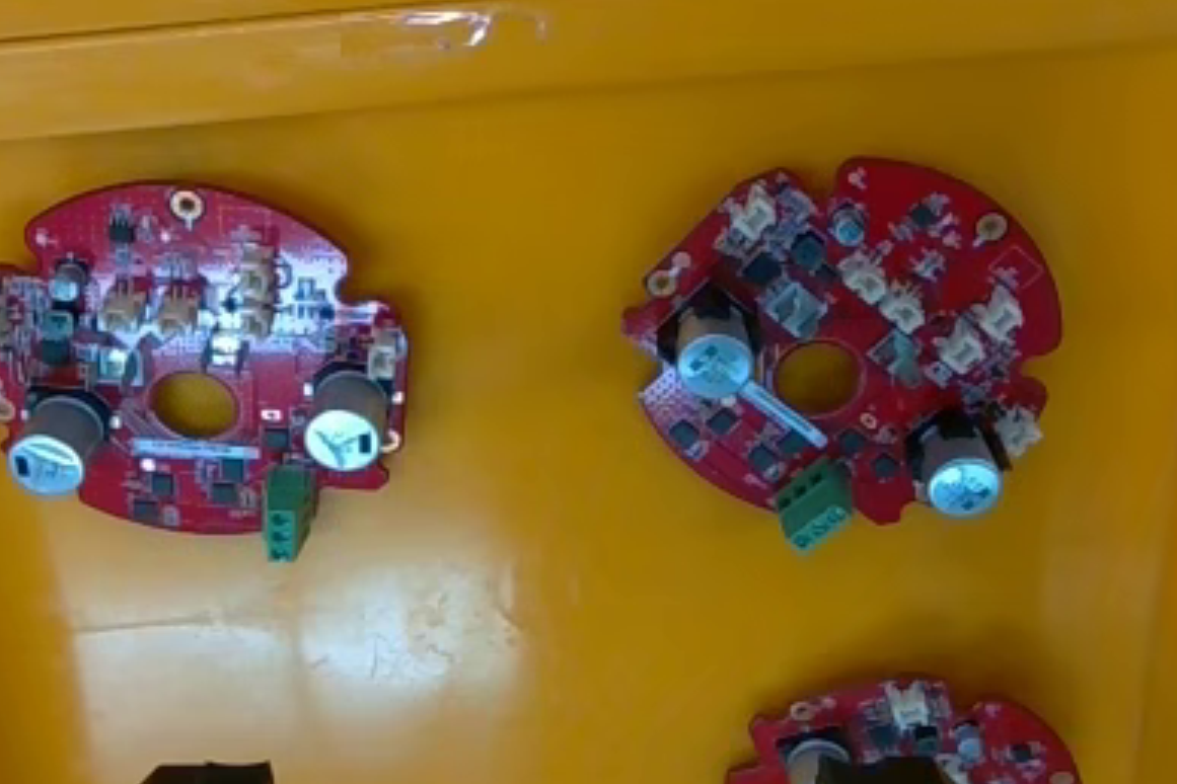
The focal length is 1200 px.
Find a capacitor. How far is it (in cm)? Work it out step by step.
Position in the image: (59, 442)
Edges: (30, 491), (82, 395)
Size in pixels = sqrt((82 - 30)^2 + (491 - 395)^2) = 109 px
Physical size: about 2.2 cm
Distance from the camera = focal length * physical size / size in pixels = 1200 * 2.2 / 109 = 24.2 cm
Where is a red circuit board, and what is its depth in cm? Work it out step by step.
Position in the image: (889, 268)
Edges: (635, 307), (1027, 359)
Size in pixels = sqrt((1027 - 635)^2 + (359 - 307)^2) = 395 px
Physical size: about 8.7 cm
Distance from the camera = focal length * physical size / size in pixels = 1200 * 8.7 / 395 = 26.4 cm
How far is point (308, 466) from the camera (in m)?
0.27
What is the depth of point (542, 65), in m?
0.18
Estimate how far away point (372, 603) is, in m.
0.29
